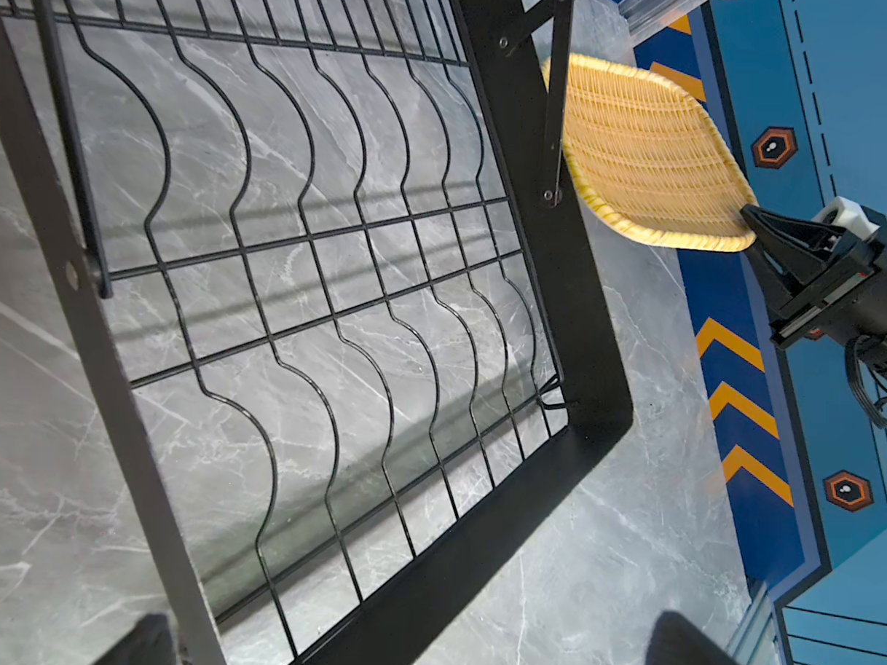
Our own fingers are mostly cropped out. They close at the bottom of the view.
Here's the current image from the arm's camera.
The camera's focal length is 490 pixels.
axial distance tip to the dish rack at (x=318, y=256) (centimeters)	18.8
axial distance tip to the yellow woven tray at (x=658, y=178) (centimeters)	39.4
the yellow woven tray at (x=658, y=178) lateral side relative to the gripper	right
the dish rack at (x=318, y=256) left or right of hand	left
